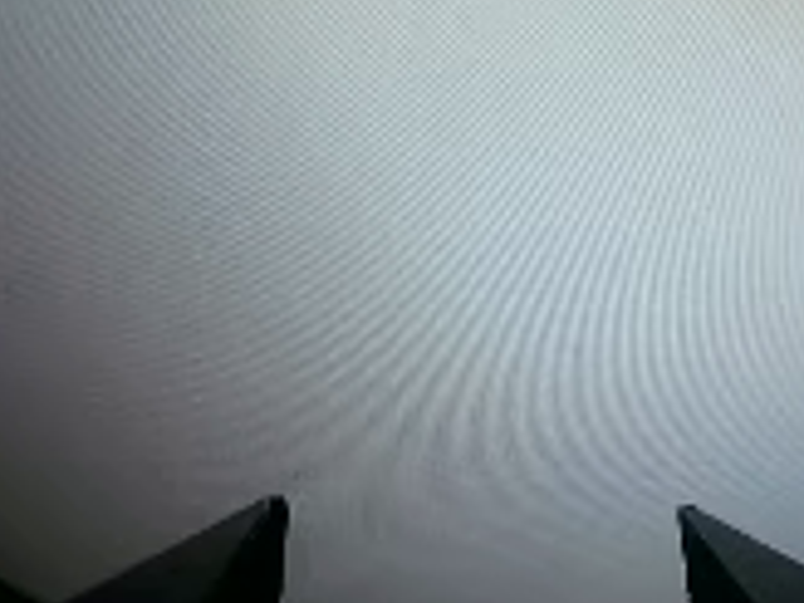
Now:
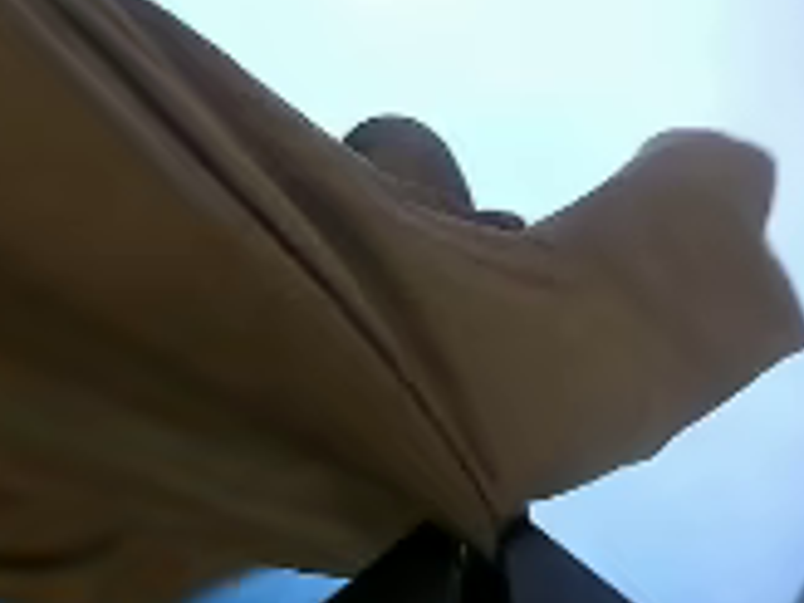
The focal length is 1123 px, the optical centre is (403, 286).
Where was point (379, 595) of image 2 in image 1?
on the gripper
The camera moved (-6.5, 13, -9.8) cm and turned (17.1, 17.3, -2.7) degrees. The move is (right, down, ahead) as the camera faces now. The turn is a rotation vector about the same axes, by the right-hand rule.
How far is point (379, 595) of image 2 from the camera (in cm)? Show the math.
In image 1: it moves with the camera, so can't triangulate
Depth ≈ 14.7 cm
